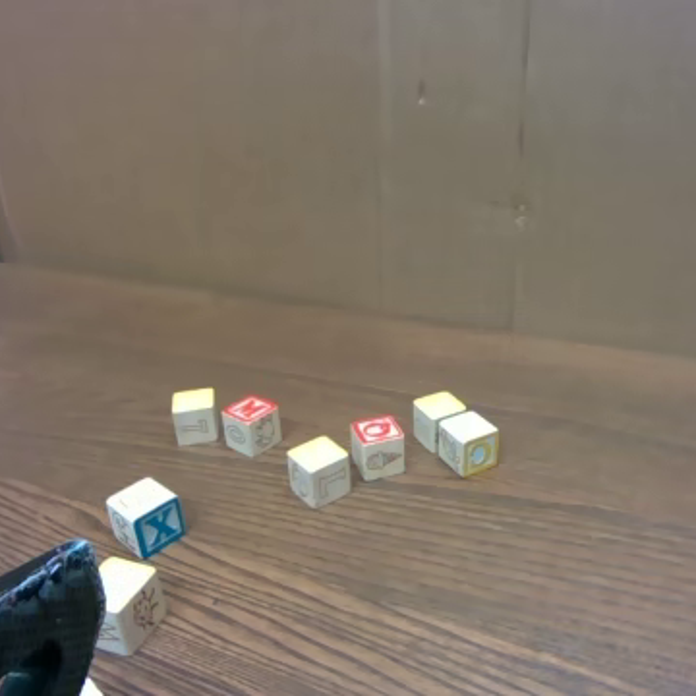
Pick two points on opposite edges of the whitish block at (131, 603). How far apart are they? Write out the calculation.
Actual size: about 4.3 cm
Edge pixels: (130, 654), (133, 563)
Size in pixels = sqrt((133 - 130)^2 + (654 - 563)^2) = 91 px
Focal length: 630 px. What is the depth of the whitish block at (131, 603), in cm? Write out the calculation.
Distance from the camera = focal length * actual size / size in pixels = 630 * 4.3 / 91 = 29.8 cm
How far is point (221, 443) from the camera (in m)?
0.476
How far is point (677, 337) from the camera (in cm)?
58.7
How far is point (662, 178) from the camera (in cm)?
54.1
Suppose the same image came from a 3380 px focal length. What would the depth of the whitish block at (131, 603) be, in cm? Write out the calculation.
Distance from the camera = focal length * actual size / size in pixels = 3380 * 4.3 / 91 = 159.7 cm
